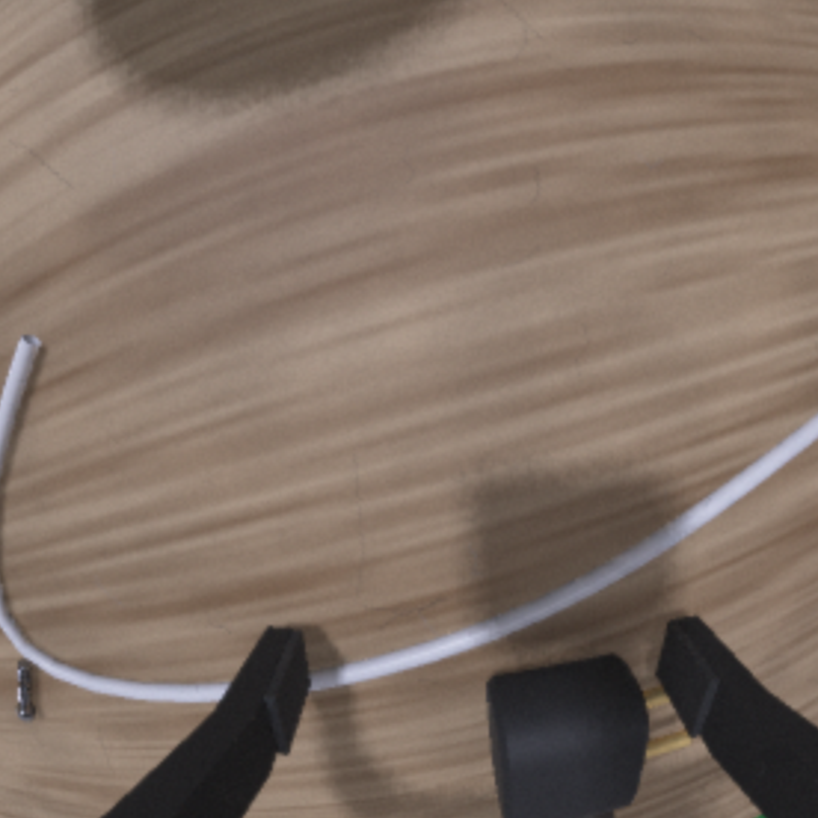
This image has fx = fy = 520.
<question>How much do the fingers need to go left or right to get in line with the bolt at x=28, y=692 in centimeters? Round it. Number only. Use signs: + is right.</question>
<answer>-12</answer>
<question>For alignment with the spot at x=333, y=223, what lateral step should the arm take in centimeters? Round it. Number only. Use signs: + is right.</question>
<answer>-3</answer>
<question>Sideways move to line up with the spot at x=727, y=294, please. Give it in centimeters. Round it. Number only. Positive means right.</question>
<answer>5</answer>
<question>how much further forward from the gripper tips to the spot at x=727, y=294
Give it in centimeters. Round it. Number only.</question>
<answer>1</answer>
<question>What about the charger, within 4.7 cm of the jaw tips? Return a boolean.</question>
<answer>true</answer>
